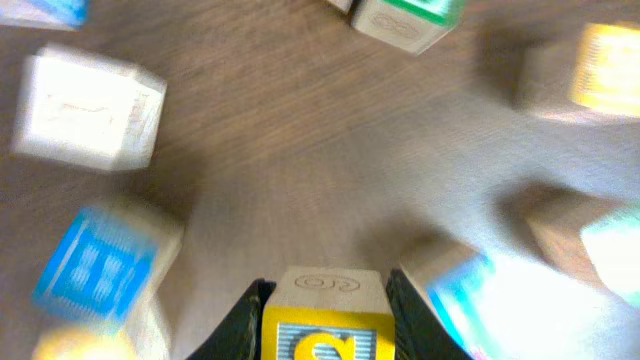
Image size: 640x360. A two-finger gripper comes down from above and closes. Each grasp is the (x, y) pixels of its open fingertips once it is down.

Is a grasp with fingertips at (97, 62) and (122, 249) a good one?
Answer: No

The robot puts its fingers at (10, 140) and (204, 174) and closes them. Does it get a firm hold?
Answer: Yes

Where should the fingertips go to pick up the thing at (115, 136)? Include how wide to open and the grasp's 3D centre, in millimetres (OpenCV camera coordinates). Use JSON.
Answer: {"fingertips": [[15, 106], [213, 128]], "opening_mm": 74, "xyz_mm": [-79, -25, 125]}

